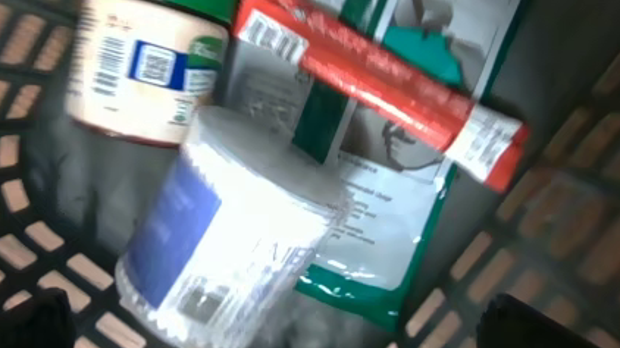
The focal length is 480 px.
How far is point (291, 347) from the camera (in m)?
0.27
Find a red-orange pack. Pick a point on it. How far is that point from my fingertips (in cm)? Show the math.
Where the fingertips would meet: at (267, 319), depth ≈ 9.5 cm
Red-orange pack: at (479, 137), depth ≈ 22.8 cm
Ahead = object depth - fingertip depth = 22.8 - 9.5 = 13.3 cm
Right of the fingertips ≈ 10.0 cm
Down from the fingertips ≈ -4.0 cm
Total distance = √(ahead² + right² + down²) = √(13.3² + 10.0² + (-4.0)²) = 17.1 cm
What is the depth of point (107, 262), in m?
0.27
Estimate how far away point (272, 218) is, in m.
0.18
